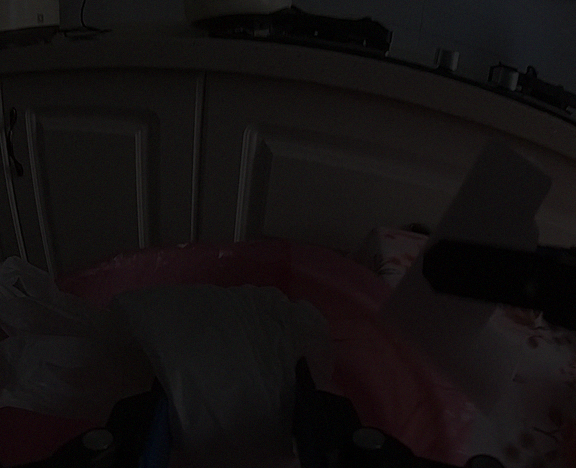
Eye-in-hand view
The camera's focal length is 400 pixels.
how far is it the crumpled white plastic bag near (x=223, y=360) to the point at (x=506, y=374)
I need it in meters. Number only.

0.108

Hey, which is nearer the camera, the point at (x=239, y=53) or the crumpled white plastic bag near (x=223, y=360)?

crumpled white plastic bag near (x=223, y=360)

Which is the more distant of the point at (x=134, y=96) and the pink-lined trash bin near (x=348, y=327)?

point at (x=134, y=96)

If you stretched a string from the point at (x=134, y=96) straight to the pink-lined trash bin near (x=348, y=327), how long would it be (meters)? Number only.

0.447

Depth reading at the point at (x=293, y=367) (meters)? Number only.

0.111

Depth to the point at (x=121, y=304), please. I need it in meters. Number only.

0.114

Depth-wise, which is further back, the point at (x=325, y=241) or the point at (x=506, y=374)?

point at (x=325, y=241)

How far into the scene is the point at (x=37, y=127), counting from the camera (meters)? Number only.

0.550

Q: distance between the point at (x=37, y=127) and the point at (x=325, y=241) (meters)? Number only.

0.505

